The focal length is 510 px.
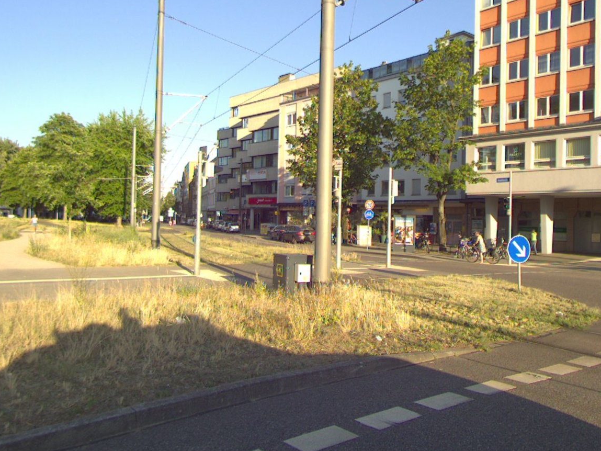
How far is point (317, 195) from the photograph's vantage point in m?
9.12

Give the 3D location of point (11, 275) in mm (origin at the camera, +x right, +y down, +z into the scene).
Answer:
(-5804, 965, 10164)

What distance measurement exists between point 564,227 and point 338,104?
1954cm

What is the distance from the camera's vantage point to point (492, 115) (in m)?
37.9

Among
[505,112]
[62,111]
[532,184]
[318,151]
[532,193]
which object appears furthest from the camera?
[62,111]

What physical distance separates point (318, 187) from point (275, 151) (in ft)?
193

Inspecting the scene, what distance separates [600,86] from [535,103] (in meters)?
4.14

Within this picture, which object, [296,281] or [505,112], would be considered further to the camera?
[505,112]

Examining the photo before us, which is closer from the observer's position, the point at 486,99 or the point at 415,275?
the point at 415,275

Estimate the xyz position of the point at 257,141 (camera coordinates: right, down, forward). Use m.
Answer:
(-6.70, -12.55, 79.35)

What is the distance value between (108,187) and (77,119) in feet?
50.2

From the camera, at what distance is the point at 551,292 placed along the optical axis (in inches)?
398

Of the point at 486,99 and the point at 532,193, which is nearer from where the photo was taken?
the point at 486,99

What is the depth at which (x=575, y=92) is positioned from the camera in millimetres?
37162

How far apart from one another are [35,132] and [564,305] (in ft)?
264

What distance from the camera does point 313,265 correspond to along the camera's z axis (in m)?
9.17

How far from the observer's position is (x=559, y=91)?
34517 mm

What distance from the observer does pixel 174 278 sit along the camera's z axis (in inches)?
384

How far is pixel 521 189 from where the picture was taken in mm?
39358

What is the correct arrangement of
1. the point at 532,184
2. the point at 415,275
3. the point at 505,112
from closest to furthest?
the point at 415,275 → the point at 532,184 → the point at 505,112

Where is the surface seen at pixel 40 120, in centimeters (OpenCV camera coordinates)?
(-3904, -1513, 7515)

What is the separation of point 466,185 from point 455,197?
834cm

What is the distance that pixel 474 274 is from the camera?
12.9 metres
